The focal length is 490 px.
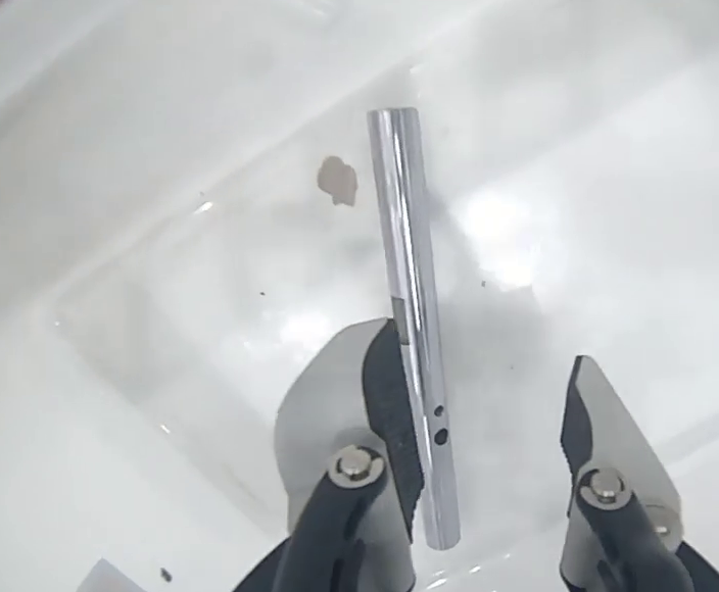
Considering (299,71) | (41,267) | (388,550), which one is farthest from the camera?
(41,267)

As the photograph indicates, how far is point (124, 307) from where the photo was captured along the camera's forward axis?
0.17 m

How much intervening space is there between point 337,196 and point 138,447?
11.7 cm

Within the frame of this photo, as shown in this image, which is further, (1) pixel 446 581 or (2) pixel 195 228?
(1) pixel 446 581

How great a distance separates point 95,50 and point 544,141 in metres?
0.13

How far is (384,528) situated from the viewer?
8.7 centimetres

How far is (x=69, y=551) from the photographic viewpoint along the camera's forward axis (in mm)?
203

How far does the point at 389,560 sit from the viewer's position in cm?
8.9

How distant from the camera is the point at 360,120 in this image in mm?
150

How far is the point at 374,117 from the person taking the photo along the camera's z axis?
0.14 meters

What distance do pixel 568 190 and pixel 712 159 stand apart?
0.05 metres

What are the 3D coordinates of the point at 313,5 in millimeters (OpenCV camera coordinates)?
(-12, -77, 144)

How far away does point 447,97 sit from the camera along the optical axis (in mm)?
146

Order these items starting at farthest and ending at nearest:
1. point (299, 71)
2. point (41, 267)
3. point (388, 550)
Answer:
point (41, 267) > point (299, 71) > point (388, 550)

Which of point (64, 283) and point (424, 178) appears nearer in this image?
point (424, 178)

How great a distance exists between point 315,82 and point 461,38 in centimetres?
4.2

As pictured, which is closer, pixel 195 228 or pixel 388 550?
pixel 388 550

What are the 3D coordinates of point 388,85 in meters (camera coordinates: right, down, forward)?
(0.009, -0.059, 0.146)

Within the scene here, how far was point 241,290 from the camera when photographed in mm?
166

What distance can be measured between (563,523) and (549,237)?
0.385 feet

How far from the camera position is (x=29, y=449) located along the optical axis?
19.1 centimetres

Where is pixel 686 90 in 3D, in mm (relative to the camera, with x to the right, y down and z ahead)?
(97, -63, 138)

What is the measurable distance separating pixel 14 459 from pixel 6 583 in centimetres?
6.6
